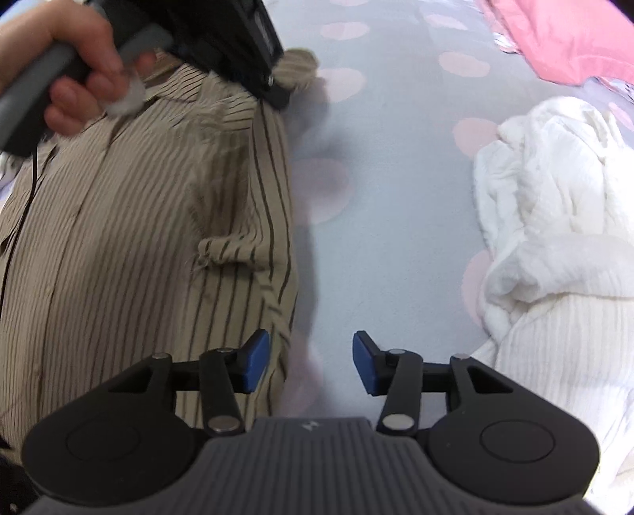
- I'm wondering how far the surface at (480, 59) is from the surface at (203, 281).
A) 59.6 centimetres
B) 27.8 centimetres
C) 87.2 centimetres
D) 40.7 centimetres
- D
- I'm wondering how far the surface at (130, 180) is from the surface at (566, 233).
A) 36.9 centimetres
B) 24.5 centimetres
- A
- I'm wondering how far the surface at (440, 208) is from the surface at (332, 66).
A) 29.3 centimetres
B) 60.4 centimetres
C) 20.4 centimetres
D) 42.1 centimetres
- C
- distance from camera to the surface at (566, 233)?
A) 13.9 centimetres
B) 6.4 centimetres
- A
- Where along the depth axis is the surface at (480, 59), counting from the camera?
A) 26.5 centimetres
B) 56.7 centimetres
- A
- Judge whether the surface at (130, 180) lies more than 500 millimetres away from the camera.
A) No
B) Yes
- A
